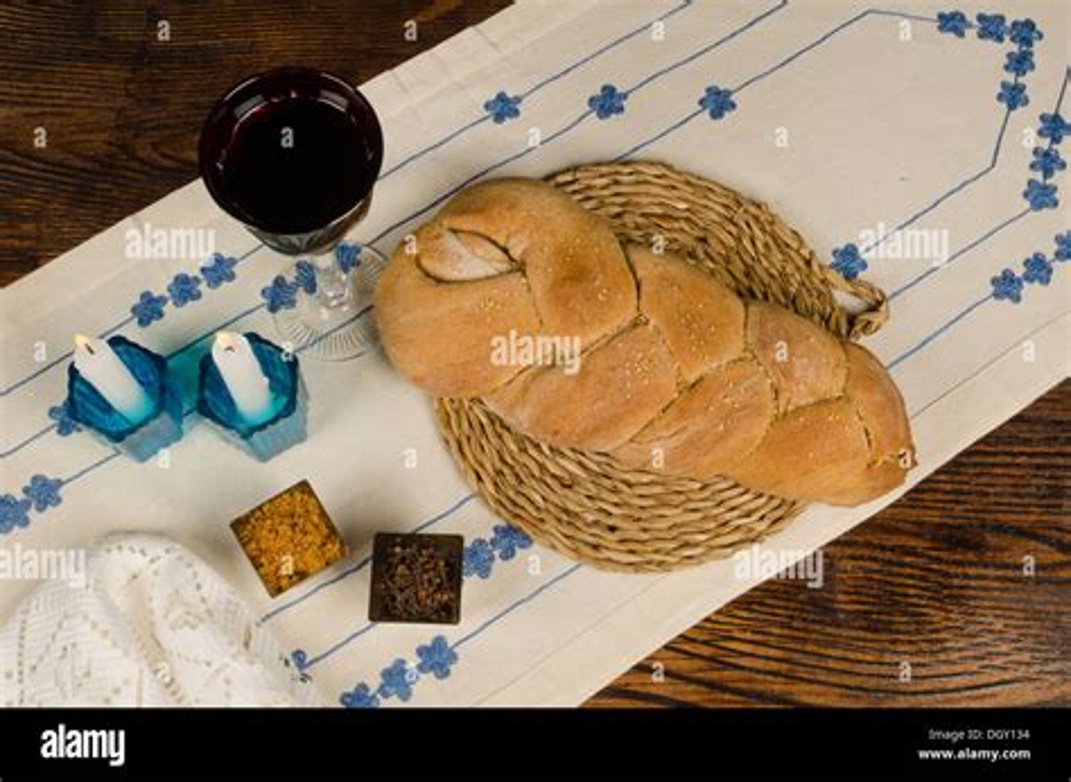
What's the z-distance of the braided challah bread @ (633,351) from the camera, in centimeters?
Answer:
The braided challah bread @ (633,351) sits about 96.9 cm away.
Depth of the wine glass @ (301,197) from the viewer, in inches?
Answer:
37.1 in, roughly.
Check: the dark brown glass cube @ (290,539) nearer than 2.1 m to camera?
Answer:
yes
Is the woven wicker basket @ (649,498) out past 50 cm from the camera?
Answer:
yes
